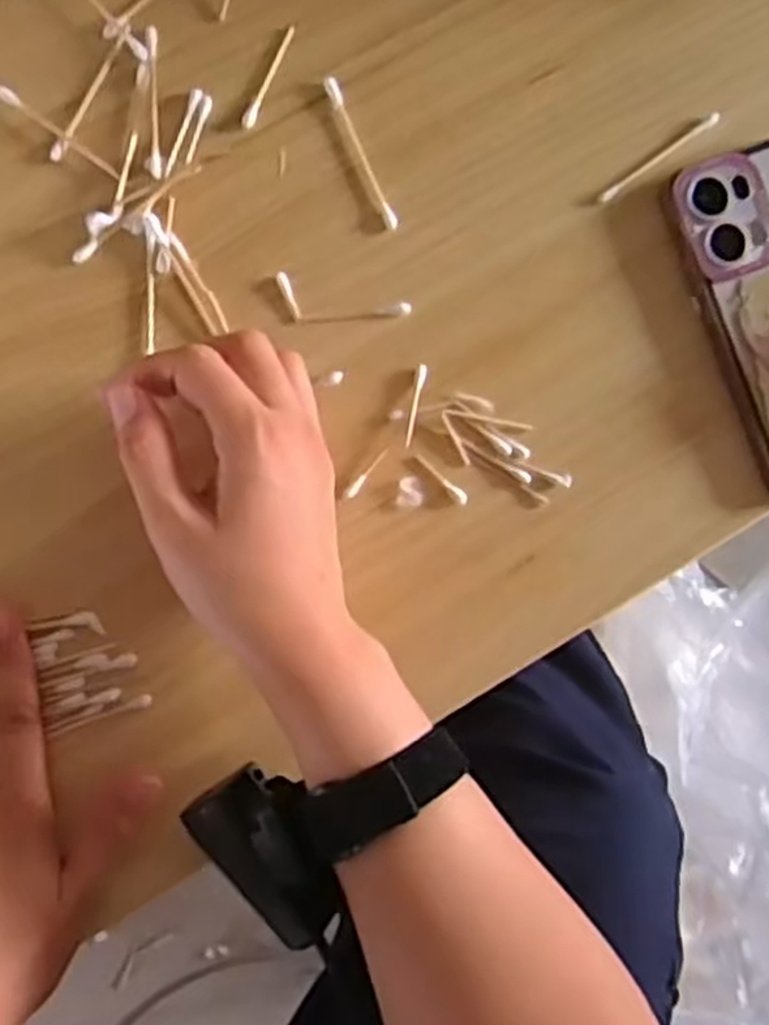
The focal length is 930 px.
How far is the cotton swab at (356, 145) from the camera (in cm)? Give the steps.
Edge pixels: (324, 79), (390, 233)
True size ≈ 7.6 cm
Apparent size = √((390 − 324)² + (233 − 79)²) = 168 px
Depth = focal length × true size / apparent size = 930 × 7.6 / 168 = 42.1 cm
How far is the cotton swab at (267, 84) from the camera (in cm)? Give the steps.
Edge pixels: (290, 24), (243, 132)
True size ≈ 5.4 cm
Apparent size = √((290 − 243)² + (132 − 24)²) = 118 px
Depth = focal length × true size / apparent size = 930 × 5.4 / 118 = 42.6 cm
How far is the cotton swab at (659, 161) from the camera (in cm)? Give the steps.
Edge pixels: (593, 207), (719, 112)
True size ≈ 7.5 cm
Apparent size = √((719 − 593)² + (207 − 112)²) = 158 px
Depth = focal length × true size / apparent size = 930 × 7.5 / 158 = 44.1 cm
